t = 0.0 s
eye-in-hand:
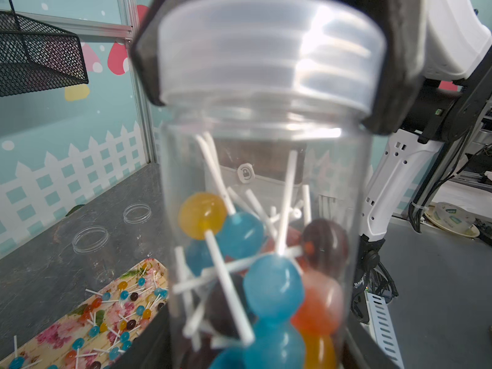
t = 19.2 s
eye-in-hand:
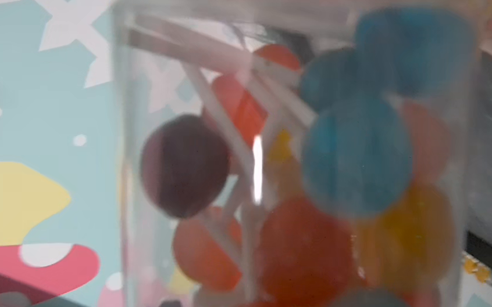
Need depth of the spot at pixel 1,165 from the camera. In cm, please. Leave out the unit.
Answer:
47.0
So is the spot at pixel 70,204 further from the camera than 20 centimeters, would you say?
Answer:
yes
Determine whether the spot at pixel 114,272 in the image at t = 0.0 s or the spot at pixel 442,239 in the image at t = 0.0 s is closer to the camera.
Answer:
spot at pixel 114,272 in the image at t = 0.0 s
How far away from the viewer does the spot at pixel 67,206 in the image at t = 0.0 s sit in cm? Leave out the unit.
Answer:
63.3
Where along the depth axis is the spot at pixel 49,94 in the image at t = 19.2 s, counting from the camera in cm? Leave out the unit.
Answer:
46.0
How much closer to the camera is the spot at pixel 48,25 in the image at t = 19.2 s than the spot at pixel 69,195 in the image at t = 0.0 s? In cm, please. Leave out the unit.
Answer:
20.6
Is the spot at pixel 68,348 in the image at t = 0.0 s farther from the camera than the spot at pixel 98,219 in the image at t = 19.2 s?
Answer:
no
